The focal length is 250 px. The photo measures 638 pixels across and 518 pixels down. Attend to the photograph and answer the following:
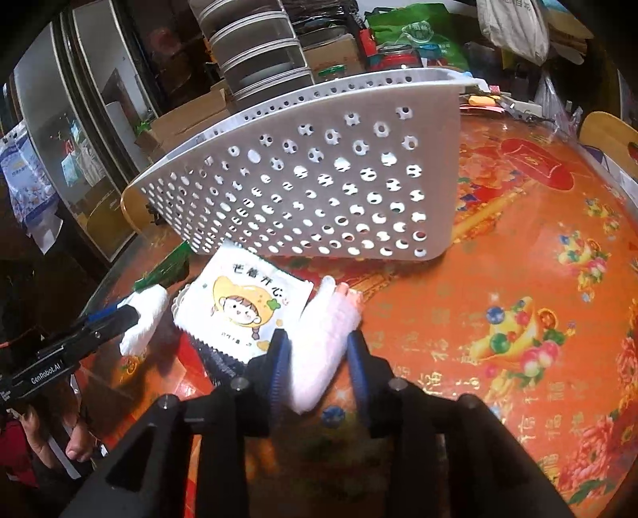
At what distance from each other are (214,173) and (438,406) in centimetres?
17.0

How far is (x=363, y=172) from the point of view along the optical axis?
115 mm

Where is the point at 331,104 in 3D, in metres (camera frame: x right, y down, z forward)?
(0.007, -0.073, 0.087)

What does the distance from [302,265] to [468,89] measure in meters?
0.587

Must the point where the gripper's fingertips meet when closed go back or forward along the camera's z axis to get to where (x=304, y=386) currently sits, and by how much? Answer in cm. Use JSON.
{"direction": "back", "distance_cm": 1.9}

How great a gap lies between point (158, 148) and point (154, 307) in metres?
0.445

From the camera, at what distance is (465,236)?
0.572ft

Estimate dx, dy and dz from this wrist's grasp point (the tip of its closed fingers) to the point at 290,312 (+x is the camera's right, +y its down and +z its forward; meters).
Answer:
(-0.015, -0.015, 0.006)

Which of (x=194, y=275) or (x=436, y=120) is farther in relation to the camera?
(x=194, y=275)

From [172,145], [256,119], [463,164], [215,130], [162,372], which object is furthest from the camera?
[172,145]

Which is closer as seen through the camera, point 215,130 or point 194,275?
point 194,275

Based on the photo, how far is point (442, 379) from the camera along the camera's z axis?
115mm

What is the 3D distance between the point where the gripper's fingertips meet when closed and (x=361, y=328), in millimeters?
38

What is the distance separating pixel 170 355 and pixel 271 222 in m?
0.154

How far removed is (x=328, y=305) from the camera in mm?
130

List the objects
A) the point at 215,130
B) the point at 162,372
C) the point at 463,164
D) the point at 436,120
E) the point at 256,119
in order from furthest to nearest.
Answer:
the point at 215,130, the point at 463,164, the point at 162,372, the point at 256,119, the point at 436,120

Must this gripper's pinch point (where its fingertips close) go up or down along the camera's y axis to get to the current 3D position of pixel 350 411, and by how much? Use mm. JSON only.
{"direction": "down", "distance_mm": 40}

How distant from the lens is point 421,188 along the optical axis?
0.112 metres

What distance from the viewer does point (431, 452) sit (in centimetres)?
4.5

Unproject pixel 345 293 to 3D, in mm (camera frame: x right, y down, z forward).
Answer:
(17, 11, 139)

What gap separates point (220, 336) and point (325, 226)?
9.4 centimetres

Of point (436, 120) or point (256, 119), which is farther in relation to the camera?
point (256, 119)

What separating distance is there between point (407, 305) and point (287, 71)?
65.8 centimetres

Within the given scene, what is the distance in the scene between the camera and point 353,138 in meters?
0.100

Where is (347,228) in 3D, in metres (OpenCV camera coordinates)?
(0.020, -0.029, 0.154)

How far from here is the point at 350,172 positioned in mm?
117

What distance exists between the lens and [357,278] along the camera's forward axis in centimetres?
18.3
